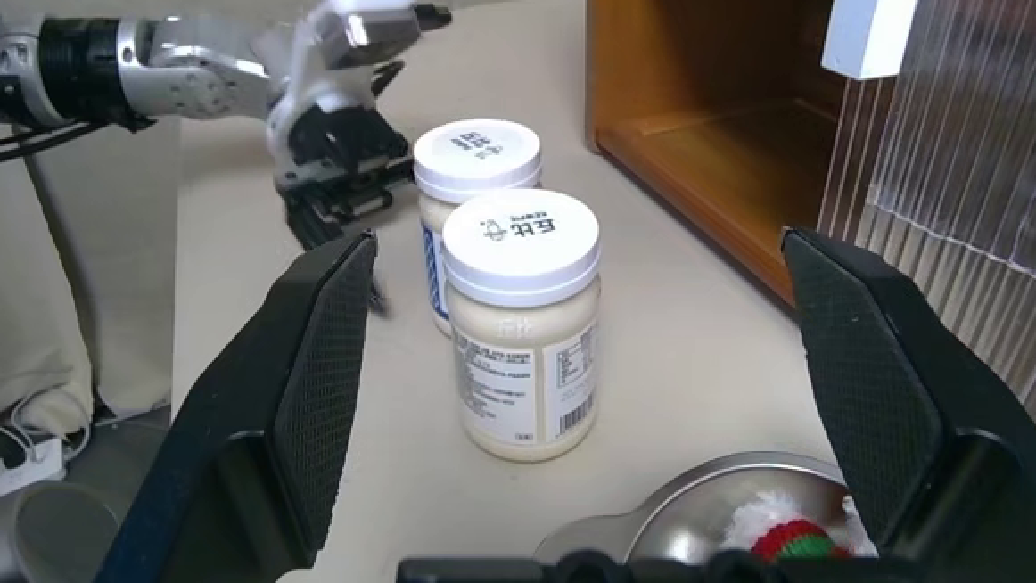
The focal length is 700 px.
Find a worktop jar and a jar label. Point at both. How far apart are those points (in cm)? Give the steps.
Worktop jar: at (521, 248), depth ~ 22.6 cm
Jar label: at (573, 368), depth ~ 23.7 cm
Difference in the image plane ~ 4.4 cm
Depth difference = 23.7 - 22.6 = 1.1 cm
Distance = sqrt(difference in the image plane**2 + depth difference**2) = sqrt(4.4**2 + 1.1**2) = 4.5 cm
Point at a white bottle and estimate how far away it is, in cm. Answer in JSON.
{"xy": [466, 159], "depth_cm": 28.2}
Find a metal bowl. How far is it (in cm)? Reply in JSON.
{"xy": [680, 523], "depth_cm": 20.1}
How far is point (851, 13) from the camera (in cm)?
22.1
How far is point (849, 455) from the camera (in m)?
0.085
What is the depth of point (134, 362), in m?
1.061
